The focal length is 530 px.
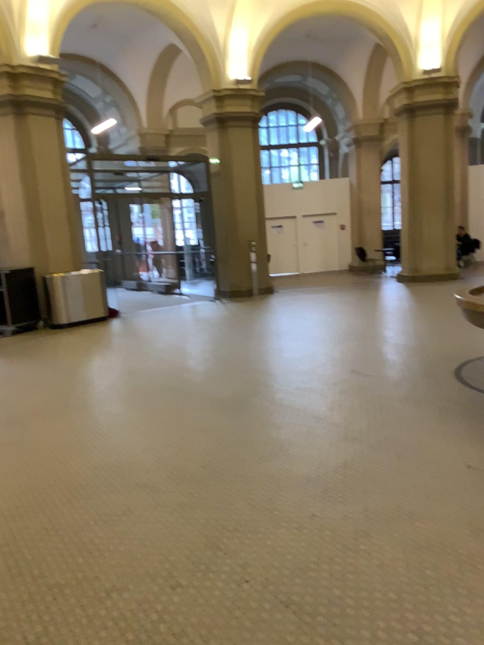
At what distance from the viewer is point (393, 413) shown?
13.8ft

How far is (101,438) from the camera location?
4133 mm

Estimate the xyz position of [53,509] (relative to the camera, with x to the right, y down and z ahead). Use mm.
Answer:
(-1096, 1086, 3076)

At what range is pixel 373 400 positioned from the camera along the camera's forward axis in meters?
4.55

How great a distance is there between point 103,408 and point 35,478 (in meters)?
1.39

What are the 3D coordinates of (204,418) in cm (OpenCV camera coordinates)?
(-32, 81, 445)

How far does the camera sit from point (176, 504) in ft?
9.97

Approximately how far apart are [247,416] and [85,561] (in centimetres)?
208

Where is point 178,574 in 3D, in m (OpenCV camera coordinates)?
(-0.29, 1.15, 2.41)

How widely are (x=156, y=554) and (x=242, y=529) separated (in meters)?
0.45

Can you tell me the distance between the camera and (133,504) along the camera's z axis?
3070mm

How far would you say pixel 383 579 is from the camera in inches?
90.0

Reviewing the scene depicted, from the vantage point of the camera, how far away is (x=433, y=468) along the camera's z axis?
3.25 meters

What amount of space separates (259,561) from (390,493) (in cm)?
93

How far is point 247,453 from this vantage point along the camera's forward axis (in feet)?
12.1

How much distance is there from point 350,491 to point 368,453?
534 millimetres

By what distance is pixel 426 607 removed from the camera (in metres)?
2.10
